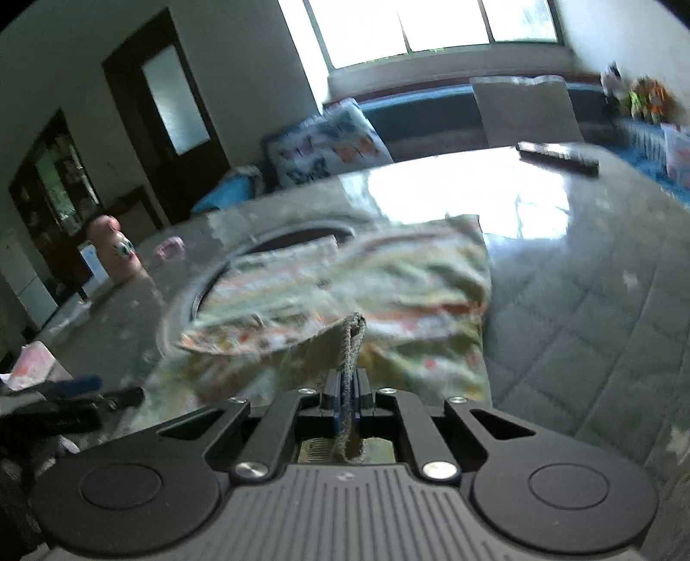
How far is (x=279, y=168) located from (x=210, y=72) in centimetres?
103.5

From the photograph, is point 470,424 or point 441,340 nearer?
point 470,424

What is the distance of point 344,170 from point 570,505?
1719mm

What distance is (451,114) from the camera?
61.85 inches

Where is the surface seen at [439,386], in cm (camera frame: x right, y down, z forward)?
(5.8, 5.4, 18.7)

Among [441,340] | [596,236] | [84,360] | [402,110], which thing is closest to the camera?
[441,340]

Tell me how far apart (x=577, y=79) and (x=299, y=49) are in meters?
1.968

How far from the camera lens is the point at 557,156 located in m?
0.423

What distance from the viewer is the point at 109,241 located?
546 mm

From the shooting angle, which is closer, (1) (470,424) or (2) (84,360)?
(1) (470,424)

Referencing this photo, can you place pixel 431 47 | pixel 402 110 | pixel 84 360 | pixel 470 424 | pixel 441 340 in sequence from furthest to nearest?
1. pixel 431 47
2. pixel 402 110
3. pixel 84 360
4. pixel 441 340
5. pixel 470 424

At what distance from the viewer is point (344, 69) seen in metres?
2.142

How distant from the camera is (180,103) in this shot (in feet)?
7.107

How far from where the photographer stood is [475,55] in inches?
71.73

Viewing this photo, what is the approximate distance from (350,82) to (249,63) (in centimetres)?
87.2

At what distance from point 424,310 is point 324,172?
152.8 centimetres

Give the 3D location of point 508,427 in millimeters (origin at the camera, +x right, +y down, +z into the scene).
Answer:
(46, 36, 76)

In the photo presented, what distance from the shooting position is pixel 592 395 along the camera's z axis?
15.1cm

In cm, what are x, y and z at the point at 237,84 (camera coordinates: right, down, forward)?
(-74.8, -148.2, 176.5)

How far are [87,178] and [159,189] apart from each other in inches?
41.77

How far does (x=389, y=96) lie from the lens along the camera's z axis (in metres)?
1.870

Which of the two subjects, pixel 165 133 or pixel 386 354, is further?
pixel 165 133

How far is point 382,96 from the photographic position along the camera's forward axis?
6.398 feet
